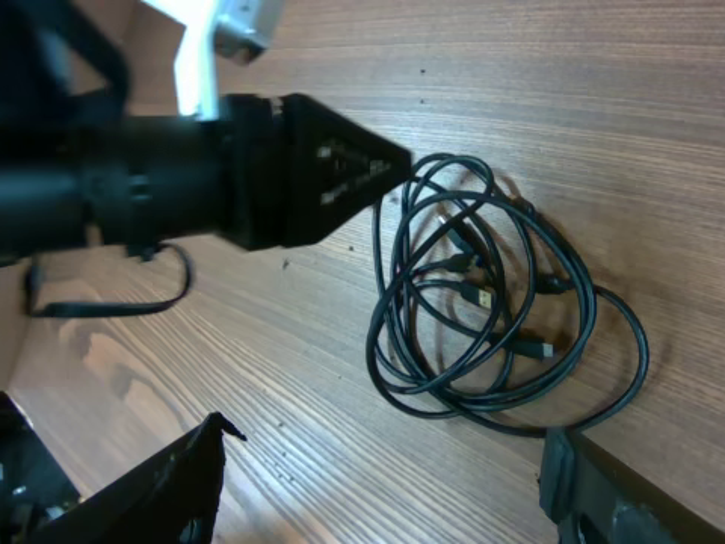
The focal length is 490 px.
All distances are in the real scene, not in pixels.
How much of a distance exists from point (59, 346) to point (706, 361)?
81.1 cm

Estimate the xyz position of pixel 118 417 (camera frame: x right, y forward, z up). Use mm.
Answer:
(-304, 628, -183)

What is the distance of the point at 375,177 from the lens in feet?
0.814

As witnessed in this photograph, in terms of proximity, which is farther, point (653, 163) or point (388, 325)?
point (388, 325)

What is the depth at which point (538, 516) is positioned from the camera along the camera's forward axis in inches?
12.48

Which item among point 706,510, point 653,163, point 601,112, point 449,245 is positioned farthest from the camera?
point 449,245

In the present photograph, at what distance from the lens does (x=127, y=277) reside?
673 mm

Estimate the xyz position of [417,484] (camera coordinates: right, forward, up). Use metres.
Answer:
(0.043, 0.372, -0.162)

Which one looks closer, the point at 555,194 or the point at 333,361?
the point at 555,194

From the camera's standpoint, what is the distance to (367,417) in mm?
410

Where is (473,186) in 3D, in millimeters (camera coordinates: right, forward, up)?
(90, 388, 68)

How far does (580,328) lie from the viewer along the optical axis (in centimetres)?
30.8

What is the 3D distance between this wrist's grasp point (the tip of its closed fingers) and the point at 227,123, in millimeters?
160

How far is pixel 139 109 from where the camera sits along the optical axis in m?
0.738

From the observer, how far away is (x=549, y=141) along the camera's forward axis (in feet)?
1.169

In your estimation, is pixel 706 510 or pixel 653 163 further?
pixel 653 163

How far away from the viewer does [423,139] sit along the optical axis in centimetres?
42.4

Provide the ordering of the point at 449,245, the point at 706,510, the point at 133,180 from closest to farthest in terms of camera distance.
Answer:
the point at 133,180 → the point at 706,510 → the point at 449,245

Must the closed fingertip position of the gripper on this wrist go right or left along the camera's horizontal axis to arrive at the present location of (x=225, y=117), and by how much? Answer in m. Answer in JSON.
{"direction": "left", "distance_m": 0.062}

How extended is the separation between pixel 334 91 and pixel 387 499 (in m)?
0.385

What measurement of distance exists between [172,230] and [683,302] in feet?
0.953

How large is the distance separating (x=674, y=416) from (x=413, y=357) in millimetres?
178

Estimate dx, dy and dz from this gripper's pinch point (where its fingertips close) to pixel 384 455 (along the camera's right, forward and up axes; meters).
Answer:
(0.013, 0.299, -0.113)

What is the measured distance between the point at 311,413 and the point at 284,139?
29.7cm

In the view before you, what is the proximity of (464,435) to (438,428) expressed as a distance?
0.070 feet

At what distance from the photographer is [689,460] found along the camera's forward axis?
0.273 m

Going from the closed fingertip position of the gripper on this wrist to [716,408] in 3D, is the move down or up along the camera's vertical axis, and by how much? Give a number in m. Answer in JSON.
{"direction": "down", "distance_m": 0.044}
